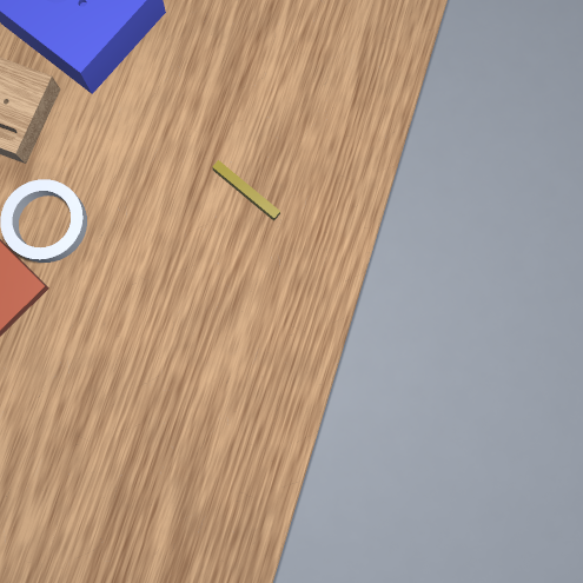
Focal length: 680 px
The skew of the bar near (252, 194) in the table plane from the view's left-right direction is 40°.
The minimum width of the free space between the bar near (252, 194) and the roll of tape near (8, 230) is 7.0 in.
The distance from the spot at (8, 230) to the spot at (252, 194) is 12.6 in.
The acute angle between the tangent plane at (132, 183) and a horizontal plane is 0°.
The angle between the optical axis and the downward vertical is 9°.
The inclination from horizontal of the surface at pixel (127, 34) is 90°.
